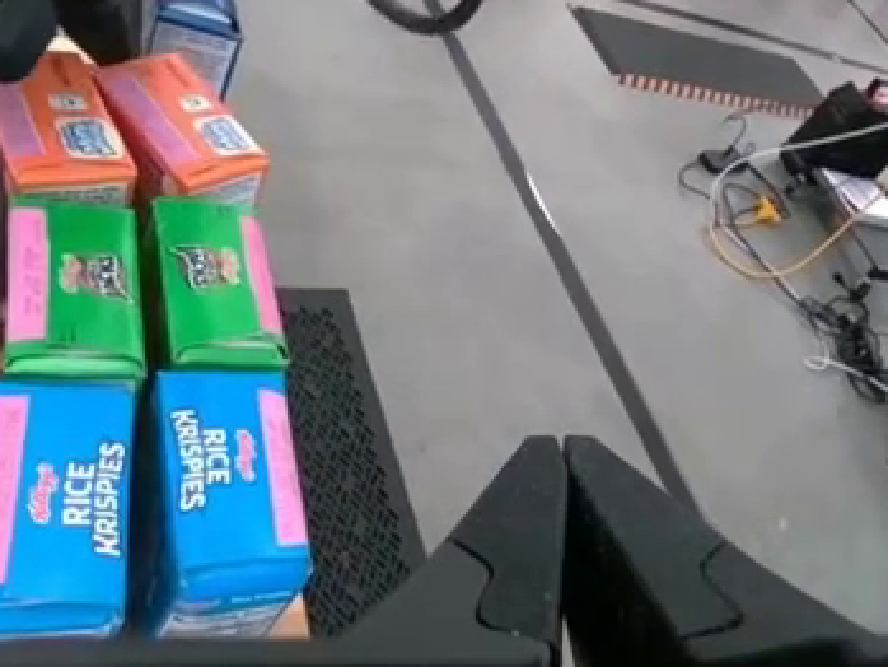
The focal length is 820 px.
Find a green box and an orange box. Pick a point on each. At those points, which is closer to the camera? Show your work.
Green box: at (220, 301), depth ≈ 28.8 cm
Orange box: at (202, 159), depth ≈ 33.1 cm
Compare the depths: 28.8 < 33.1
Closer: green box
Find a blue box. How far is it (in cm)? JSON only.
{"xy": [225, 558], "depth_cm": 23.4}
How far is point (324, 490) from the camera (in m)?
0.914
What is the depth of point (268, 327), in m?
0.291
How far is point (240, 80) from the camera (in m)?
2.251
